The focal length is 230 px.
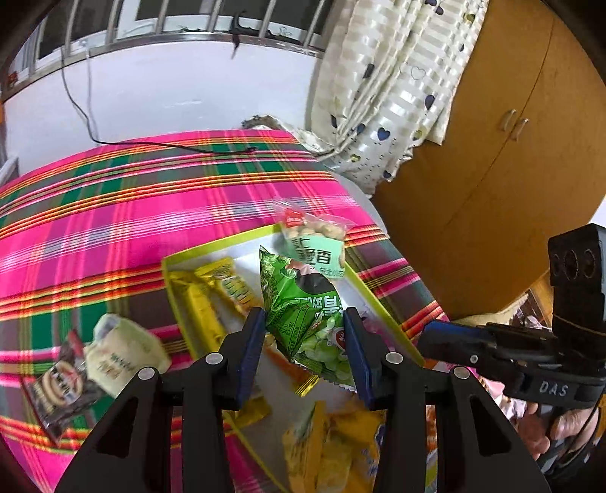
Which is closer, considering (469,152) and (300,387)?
(300,387)

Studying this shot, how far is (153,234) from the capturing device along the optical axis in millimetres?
218

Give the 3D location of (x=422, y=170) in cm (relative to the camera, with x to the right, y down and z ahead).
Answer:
(49.0, -34.2, 80.8)

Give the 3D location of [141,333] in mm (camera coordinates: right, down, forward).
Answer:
(-119, 58, 136)

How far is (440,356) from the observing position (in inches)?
4.60

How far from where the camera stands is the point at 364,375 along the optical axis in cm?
7.3

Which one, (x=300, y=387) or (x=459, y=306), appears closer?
(x=300, y=387)

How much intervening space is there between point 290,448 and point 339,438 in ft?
0.10

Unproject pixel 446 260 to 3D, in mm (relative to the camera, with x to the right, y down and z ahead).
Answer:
(581, 23, 805)

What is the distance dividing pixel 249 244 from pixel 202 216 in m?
0.08

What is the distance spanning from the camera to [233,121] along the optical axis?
58.4 centimetres

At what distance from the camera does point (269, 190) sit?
12.65 inches

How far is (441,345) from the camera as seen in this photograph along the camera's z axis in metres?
0.12

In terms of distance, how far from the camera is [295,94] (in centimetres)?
59.4

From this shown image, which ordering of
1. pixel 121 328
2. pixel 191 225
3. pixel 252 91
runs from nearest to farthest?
pixel 121 328 < pixel 191 225 < pixel 252 91

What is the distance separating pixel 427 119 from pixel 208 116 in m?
0.74

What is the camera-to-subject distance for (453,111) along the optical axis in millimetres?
609

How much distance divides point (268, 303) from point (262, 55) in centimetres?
66.7

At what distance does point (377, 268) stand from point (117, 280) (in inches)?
11.50

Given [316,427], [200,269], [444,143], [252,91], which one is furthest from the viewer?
[444,143]

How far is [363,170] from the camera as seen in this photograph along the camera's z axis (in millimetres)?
836

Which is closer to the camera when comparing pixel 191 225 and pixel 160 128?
pixel 191 225

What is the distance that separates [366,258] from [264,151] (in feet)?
0.89
